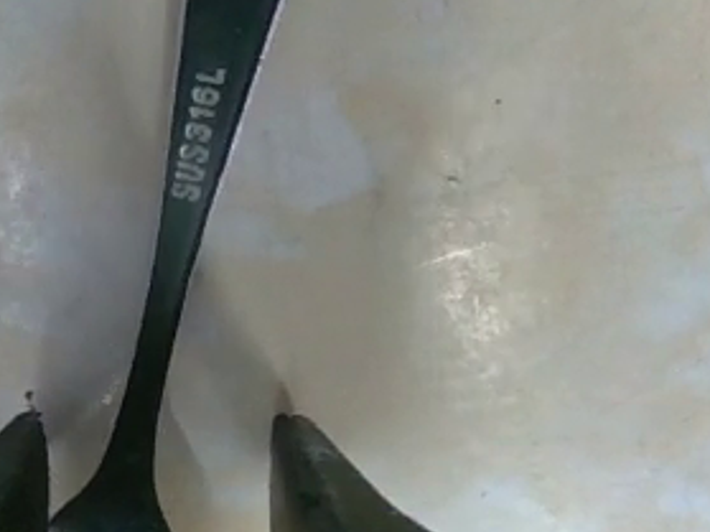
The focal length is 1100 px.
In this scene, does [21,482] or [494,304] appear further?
[494,304]

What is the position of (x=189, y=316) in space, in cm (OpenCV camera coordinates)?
(-2.2, 0.7, 14.2)

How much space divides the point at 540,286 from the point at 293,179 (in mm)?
34

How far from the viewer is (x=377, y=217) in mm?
138

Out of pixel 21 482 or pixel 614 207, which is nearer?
pixel 21 482

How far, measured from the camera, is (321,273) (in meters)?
0.141

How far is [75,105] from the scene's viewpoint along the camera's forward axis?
0.128 meters

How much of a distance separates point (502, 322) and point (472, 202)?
0.057 feet

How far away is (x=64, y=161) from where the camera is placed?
13.1cm

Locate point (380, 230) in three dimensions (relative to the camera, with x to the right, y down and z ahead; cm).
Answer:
(0.3, -0.4, 13.8)

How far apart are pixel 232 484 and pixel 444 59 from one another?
0.066m

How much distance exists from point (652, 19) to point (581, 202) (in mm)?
22

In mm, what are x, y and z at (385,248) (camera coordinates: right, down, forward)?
(3, -2, 140)

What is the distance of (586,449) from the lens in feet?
0.509

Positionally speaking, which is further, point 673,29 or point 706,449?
point 706,449

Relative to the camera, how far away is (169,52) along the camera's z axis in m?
0.126

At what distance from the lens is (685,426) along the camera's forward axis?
154 mm

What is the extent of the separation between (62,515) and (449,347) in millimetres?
60

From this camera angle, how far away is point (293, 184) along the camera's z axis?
0.443ft

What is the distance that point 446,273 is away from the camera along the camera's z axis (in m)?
0.142
